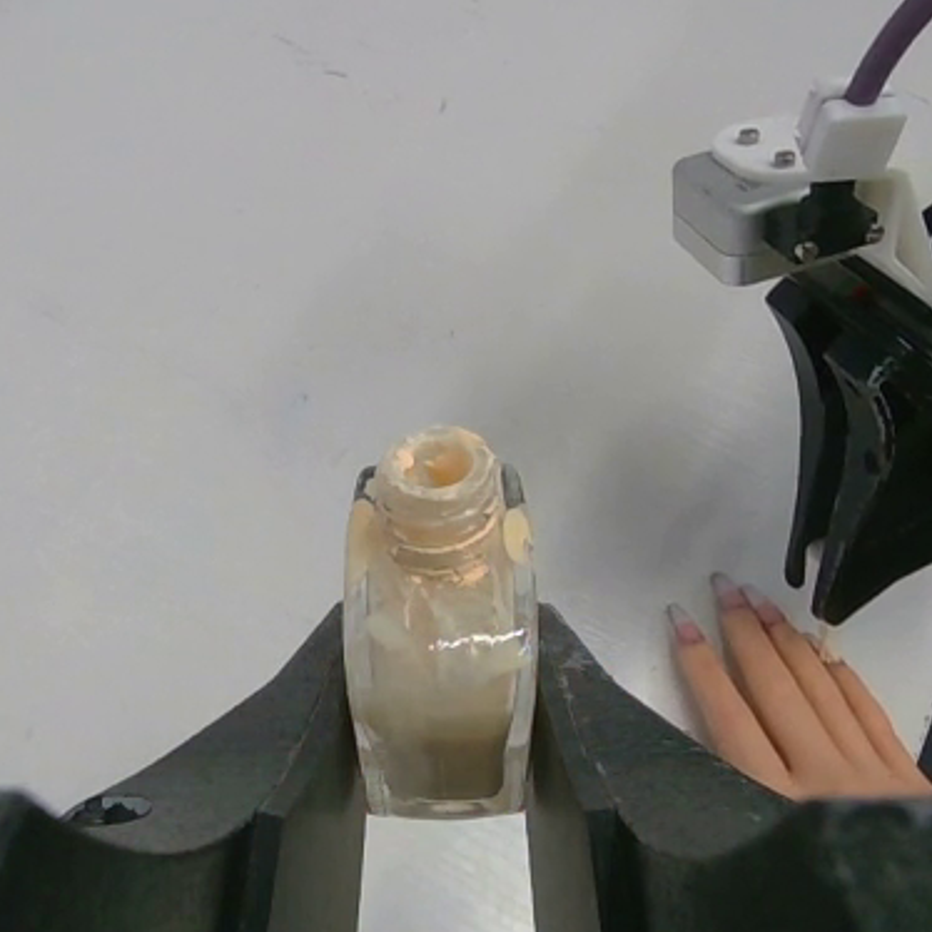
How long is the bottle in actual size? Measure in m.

approximately 0.049 m

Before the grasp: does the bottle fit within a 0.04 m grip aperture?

yes

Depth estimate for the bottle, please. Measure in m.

approximately 0.111 m

